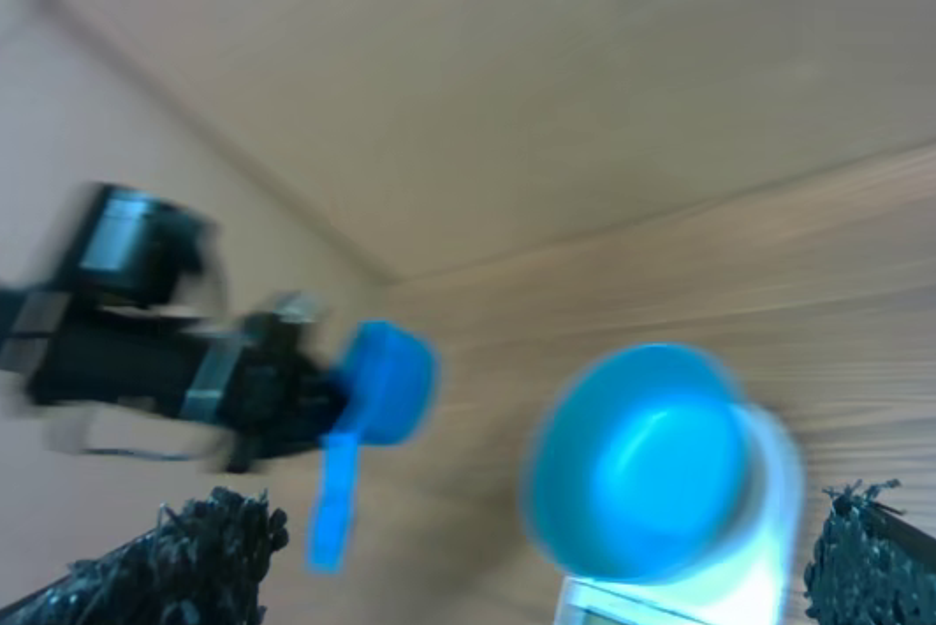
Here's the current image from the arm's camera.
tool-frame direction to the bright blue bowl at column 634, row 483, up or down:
Down.
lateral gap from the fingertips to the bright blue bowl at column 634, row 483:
Right 2.5 inches.
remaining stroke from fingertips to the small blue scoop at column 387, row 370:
10.2 inches.
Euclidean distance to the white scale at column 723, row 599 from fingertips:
12.7 inches.
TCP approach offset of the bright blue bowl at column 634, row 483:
10.6 inches.
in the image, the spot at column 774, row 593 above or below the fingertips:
Below.
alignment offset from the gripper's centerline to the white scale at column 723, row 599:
Right 4.3 inches, down 9.5 inches.
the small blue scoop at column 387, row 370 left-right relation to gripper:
Left.
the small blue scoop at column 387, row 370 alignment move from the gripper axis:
Left 4.3 inches, down 4.8 inches.
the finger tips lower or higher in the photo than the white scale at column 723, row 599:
Higher.
